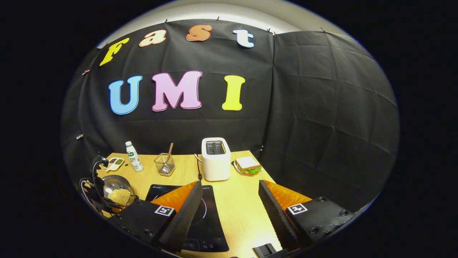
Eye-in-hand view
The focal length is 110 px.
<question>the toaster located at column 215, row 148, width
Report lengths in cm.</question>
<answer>11.7 cm</answer>
